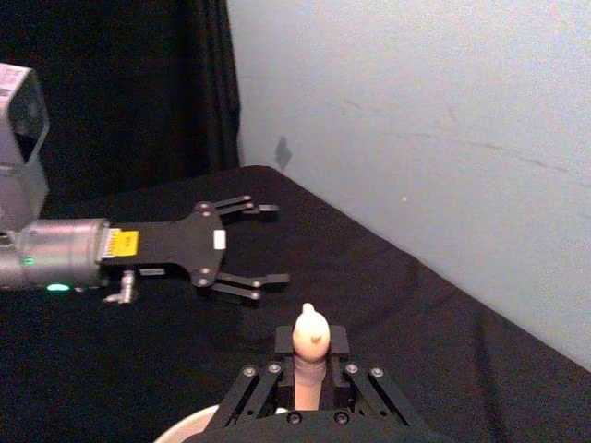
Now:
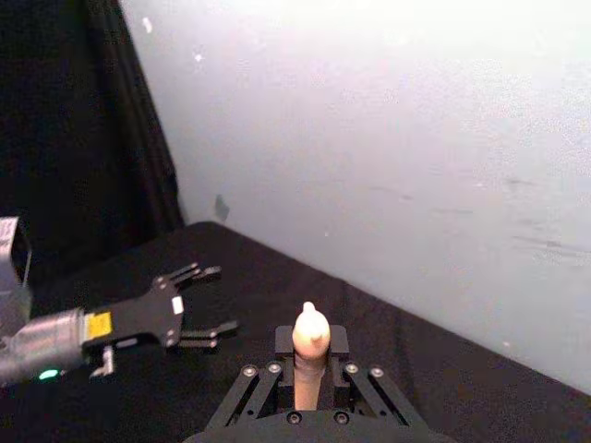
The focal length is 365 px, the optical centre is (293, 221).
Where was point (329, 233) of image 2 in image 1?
[408, 198]
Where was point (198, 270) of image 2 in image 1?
[250, 205]
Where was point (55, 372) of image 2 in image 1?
[67, 286]
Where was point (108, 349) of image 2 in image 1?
[128, 274]
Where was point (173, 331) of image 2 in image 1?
[208, 270]
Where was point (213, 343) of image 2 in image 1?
[255, 295]
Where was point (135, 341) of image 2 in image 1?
[162, 271]
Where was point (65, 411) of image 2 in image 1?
[79, 331]
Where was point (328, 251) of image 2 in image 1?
[401, 219]
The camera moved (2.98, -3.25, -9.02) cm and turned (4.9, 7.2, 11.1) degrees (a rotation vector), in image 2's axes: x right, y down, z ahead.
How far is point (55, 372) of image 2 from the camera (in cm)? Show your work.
Match in image 1: (67, 286)
Lens distortion: small
Corrected for the turn = (67, 286) rotated by (-4.9, -7.2, -11.1) degrees = (14, 379)
Disparity in x = 14 - 55 = -41 px
Pixels from centre = 14 - 293 = -279 px
Depth = (focal length · move right - pixels from centre · move ahead) / disparity = (365 · 2.98 - (-279) · (-9.02)) / (-41) = (1087.7 - 2516.58) / (-41) = -1428.88 / (-41) = 34.9 cm
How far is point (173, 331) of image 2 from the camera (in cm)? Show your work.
Match in image 1: (208, 270)
Lens distortion: small
Corrected for the turn = (208, 270) rotated by (-4.9, -7.2, -11.1) degrees = (171, 326)
Disparity in y = 326 - 331 = -5 px, too small to triangulate
Depth by eye ≈ 36.1 cm
